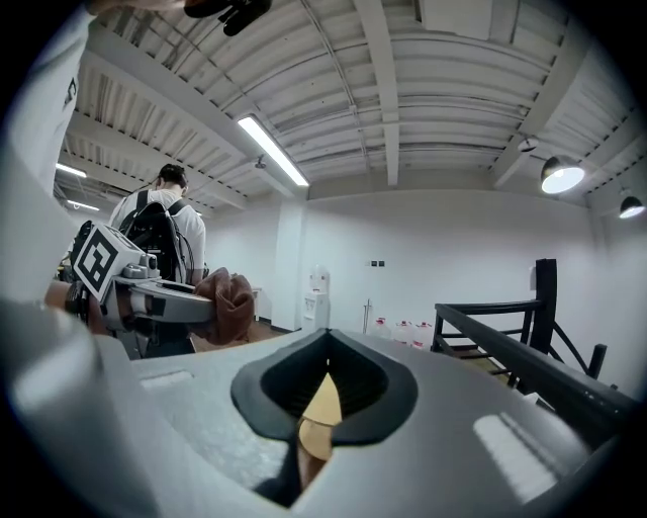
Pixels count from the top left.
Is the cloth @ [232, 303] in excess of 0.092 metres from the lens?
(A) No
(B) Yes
B
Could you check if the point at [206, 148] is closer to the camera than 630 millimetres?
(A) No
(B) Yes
A
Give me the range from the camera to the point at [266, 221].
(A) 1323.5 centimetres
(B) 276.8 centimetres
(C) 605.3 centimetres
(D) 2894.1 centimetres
B
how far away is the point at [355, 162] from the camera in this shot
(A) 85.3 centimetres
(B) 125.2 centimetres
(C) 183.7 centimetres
C
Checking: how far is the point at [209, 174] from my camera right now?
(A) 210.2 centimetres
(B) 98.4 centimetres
A
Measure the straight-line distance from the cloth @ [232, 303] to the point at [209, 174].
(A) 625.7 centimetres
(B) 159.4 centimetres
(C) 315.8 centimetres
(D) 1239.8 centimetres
C
